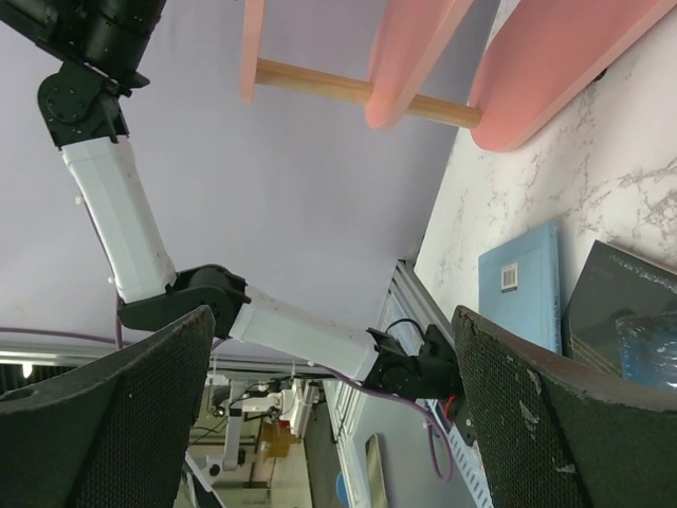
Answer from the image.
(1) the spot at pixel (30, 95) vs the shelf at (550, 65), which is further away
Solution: The spot at pixel (30, 95)
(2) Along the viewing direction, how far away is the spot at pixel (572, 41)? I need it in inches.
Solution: About 17.1 in
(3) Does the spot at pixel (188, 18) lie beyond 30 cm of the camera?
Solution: Yes
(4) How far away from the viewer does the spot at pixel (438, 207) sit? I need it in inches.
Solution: About 29.2 in
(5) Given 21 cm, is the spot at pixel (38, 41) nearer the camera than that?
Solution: No
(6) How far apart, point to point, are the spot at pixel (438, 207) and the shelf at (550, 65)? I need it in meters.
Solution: About 0.314 m
